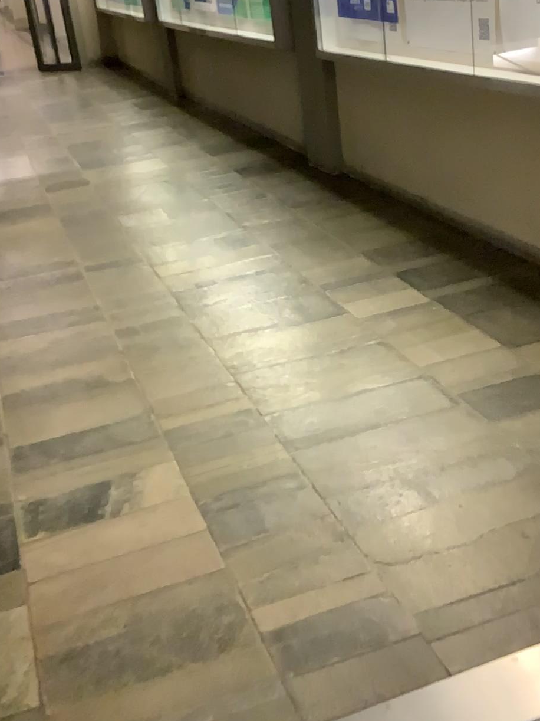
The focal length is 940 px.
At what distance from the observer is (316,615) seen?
206 cm

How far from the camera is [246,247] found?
4636mm

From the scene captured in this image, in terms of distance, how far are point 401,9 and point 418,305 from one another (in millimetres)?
1684

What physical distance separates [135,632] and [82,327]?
200 centimetres

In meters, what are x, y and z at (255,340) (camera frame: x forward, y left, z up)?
(3.53, 0.05, 0.07)

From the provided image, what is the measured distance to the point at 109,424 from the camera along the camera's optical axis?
10.0ft

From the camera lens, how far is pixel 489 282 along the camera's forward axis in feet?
12.7

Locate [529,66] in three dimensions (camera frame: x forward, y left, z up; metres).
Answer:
(3.49, -0.99, 1.12)

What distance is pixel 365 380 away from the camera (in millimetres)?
3106

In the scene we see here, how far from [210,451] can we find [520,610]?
1.11 m

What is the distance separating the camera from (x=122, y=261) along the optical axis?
15.3ft

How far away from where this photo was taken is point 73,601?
223cm

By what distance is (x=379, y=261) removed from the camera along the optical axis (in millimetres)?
4249

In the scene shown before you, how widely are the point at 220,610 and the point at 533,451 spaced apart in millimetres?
983

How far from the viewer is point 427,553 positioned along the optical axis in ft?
7.26

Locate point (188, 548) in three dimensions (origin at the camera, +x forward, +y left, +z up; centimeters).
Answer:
(236, 20, -46)
